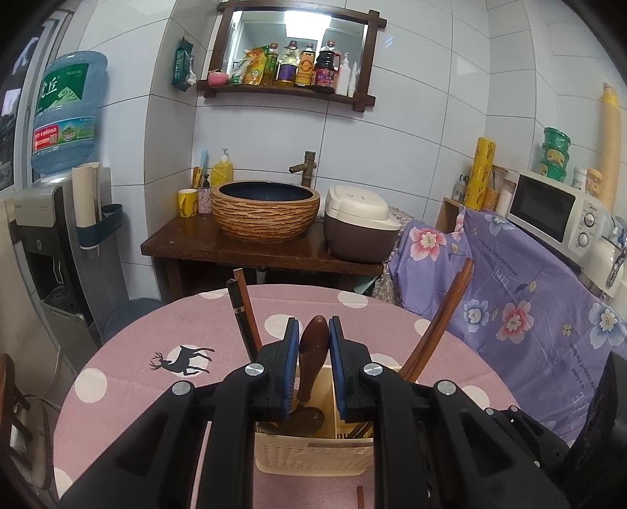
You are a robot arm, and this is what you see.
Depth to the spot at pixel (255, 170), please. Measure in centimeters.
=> The depth is 100.6cm.
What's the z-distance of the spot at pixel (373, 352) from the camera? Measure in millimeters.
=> Its depth is about 409mm.
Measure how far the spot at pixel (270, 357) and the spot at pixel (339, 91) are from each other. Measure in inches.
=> I'd say 40.5in.
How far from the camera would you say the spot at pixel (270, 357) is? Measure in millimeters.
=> The depth is 88mm.
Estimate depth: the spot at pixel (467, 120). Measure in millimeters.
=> It's roughly 930mm from the lens.
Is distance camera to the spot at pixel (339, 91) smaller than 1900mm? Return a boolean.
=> True
